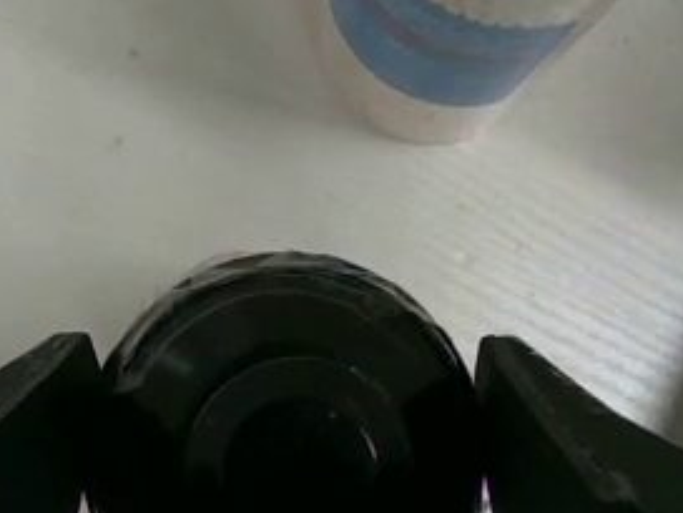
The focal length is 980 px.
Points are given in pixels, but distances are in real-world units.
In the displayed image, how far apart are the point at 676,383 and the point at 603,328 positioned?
0.02 m

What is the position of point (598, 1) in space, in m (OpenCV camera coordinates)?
(0.043, -0.043, 0.165)

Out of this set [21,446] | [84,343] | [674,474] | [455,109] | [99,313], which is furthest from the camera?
[99,313]

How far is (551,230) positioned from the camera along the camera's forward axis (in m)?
0.26

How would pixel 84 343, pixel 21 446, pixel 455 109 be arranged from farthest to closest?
pixel 455 109
pixel 84 343
pixel 21 446

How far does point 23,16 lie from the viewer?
253mm

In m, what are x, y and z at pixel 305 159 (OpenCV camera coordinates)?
(-0.010, -0.025, 0.254)

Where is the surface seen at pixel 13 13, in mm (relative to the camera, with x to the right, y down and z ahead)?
(-86, -63, 252)

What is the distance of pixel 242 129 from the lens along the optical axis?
254mm

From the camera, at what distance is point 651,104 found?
264 millimetres

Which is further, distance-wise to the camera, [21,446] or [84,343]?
[84,343]

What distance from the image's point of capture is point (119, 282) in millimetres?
247

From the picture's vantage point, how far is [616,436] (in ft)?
0.33

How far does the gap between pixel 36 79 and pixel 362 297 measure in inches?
6.01

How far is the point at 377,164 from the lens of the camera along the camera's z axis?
256mm

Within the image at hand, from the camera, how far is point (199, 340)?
0.426 feet

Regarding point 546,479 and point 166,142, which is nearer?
point 546,479

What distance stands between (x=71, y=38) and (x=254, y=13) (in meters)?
0.05

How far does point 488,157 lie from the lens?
10.19 inches

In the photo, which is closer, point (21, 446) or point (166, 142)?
point (21, 446)

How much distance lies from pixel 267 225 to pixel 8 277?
67 millimetres

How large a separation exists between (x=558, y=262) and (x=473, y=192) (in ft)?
0.09

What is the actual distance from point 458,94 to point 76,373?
0.11 meters
